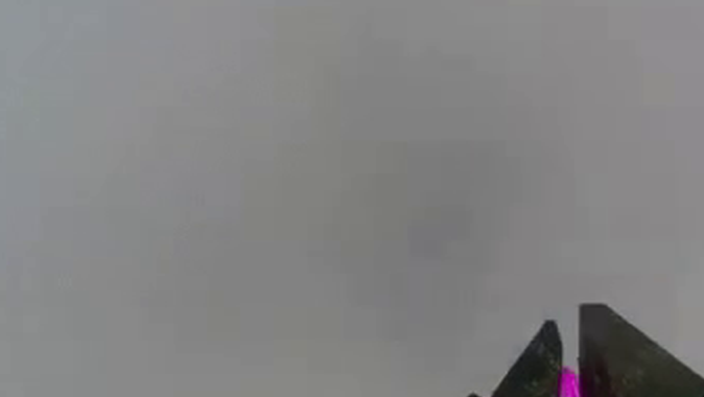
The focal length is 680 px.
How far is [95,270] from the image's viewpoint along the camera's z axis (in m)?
0.12

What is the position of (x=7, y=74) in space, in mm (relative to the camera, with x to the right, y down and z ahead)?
(-53, -19, 118)

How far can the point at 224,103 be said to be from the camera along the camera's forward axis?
11.8 cm

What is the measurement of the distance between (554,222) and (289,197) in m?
0.05

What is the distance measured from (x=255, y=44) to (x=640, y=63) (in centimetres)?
6.6

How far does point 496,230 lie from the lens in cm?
11.9

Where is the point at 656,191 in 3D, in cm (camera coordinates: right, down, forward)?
(5.6, -0.1, 11.7)

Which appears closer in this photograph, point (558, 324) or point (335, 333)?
point (558, 324)

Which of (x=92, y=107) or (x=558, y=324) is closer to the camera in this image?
(x=558, y=324)

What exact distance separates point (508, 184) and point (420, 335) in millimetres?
32

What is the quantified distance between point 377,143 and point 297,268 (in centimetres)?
2.6

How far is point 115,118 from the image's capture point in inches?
4.66

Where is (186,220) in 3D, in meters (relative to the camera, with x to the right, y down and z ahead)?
(-0.027, 0.004, 0.120)

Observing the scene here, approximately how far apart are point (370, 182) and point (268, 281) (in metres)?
0.03

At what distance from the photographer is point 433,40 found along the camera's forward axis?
0.12 meters

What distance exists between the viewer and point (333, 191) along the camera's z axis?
11.9cm

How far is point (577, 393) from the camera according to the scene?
82 millimetres

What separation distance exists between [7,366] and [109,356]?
0.054 feet

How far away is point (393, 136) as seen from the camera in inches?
4.63

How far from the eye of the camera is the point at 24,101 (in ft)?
0.39

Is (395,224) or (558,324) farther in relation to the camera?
(395,224)
